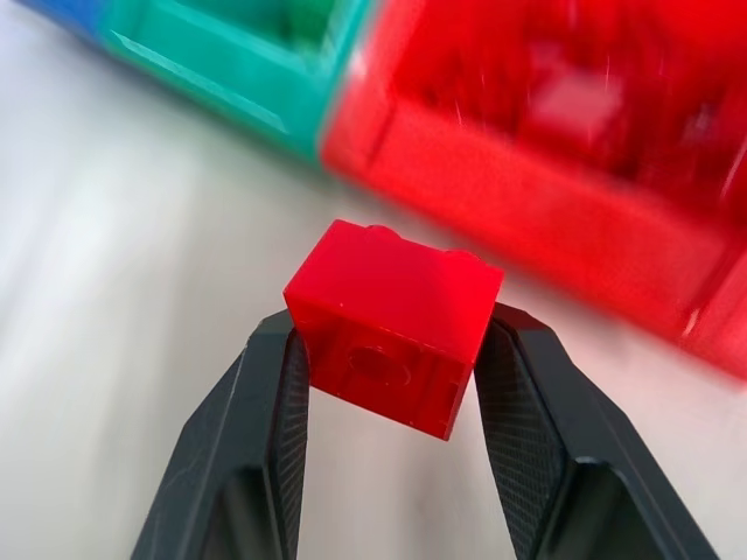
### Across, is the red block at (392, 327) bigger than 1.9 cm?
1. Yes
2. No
1

